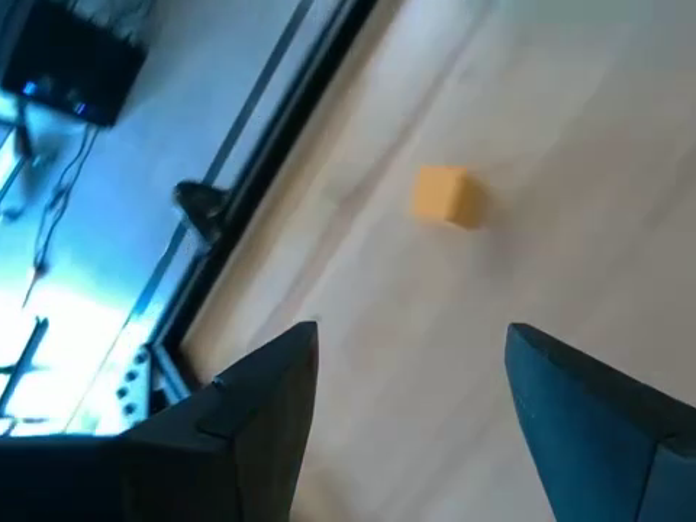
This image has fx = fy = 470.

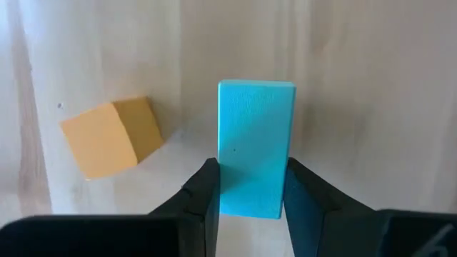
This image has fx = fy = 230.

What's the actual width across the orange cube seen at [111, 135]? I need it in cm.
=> Around 3.0 cm, I'd say.
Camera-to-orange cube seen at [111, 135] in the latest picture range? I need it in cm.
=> The camera is 10.2 cm from the orange cube seen at [111, 135] in the latest picture.
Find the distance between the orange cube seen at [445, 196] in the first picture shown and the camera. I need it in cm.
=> Somewhere near 26.0 cm.
